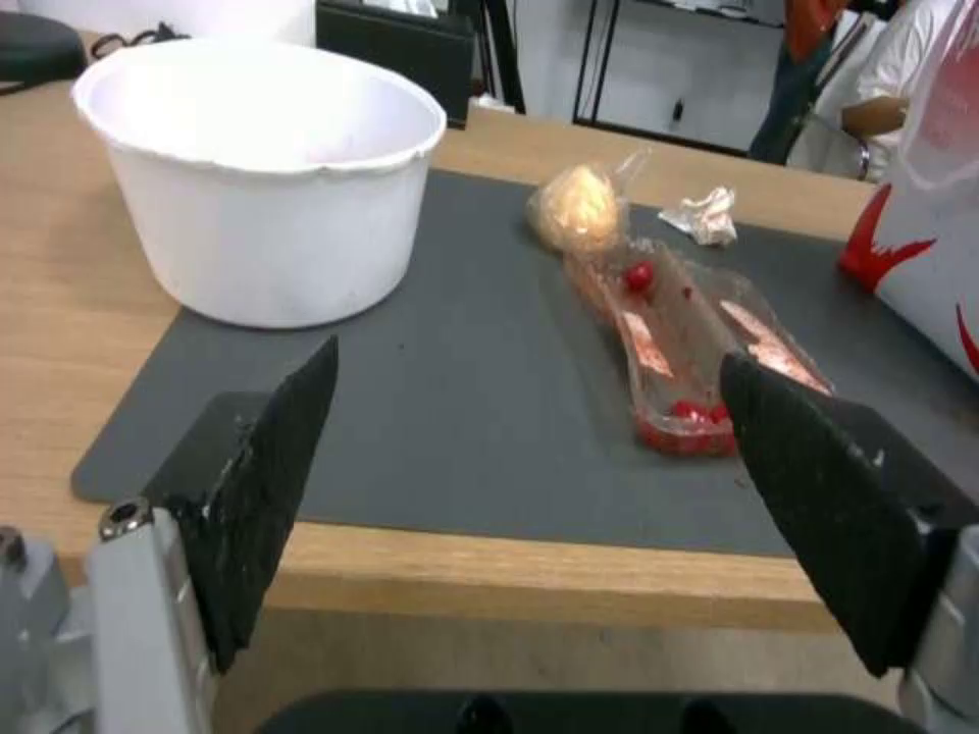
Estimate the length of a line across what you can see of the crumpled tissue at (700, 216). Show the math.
Real size: about 7.4 cm
Edges: (660, 219), (731, 215)
Size in the image = sqrt((731 - 660)^2 + (219 - 215)^2) = 71 px
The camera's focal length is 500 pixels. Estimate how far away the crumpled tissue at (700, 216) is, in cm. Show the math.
Distance = focal length * real size / size in the image = 500 * 7.4 / 71 = 52.1 cm
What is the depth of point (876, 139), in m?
1.705
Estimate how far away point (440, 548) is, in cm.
24.1
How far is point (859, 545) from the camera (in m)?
0.081
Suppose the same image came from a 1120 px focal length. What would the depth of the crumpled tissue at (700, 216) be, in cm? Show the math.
Distance = focal length * real size / size in the image = 1120 * 7.4 / 71 = 116.7 cm
